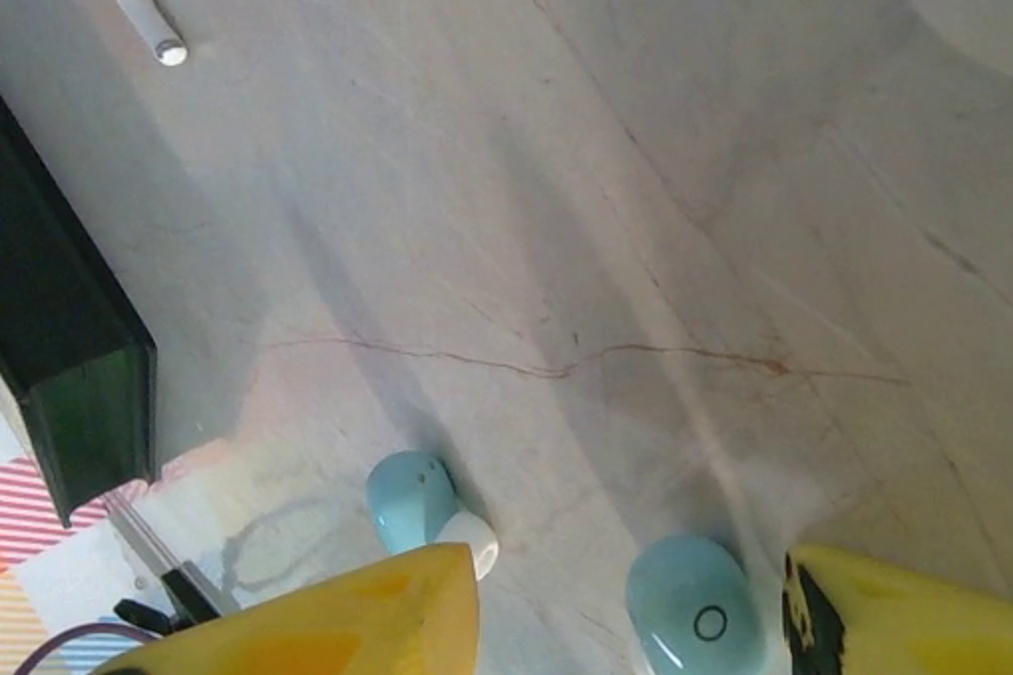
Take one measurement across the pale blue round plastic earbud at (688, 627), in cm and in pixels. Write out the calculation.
True size ≈ 1.5 cm
Edges: (641, 643), (752, 606)
Apparent size = √((752 − 641)² + (643 − 606)²) = 117 px
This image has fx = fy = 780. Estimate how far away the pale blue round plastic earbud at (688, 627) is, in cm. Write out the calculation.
Distance from the camera = focal length × true size ÷ apparent size = 780 × 1.5 ÷ 117 = 10.0 cm
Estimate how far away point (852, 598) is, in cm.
7.5
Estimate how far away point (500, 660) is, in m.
0.170
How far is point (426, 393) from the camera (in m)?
0.142
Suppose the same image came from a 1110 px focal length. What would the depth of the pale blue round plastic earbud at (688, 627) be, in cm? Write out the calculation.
Distance from the camera = focal length × true size ÷ apparent size = 1110 × 1.5 ÷ 117 = 14.2 cm
